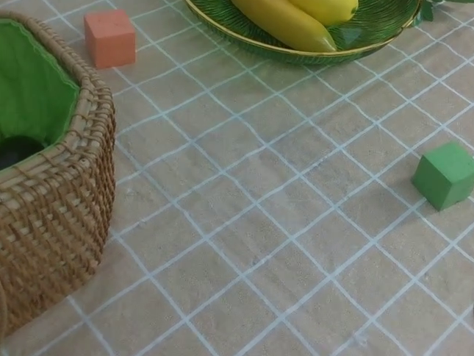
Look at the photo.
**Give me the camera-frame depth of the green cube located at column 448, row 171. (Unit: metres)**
Around 0.53 m.

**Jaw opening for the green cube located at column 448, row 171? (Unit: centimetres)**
Around 5 cm.

